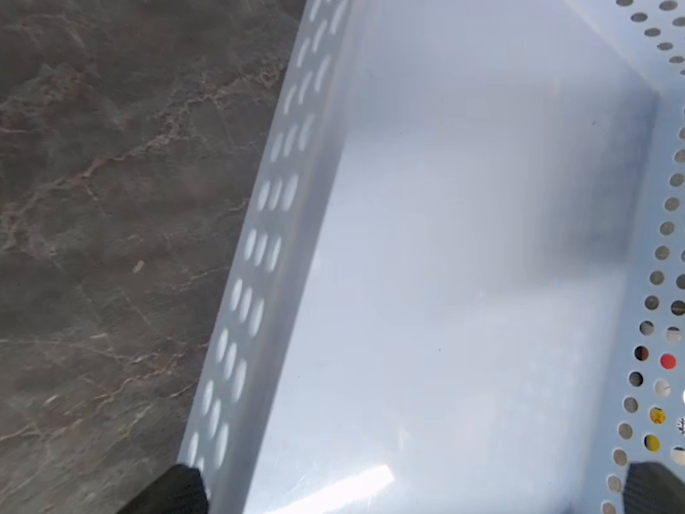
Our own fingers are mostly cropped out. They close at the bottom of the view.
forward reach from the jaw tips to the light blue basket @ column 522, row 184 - 15cm.
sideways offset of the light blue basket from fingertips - 6cm right.
